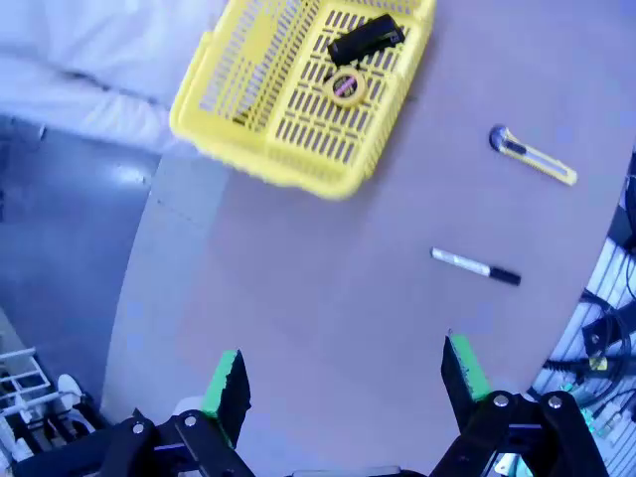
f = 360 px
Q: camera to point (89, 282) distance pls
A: About 7ft.
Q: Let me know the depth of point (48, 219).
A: About 7ft.
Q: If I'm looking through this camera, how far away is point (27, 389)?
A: About 7ft.
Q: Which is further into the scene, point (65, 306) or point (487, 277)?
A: Point (65, 306).
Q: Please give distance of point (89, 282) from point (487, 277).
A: About 8ft.
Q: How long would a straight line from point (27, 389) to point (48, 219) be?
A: About 5ft.
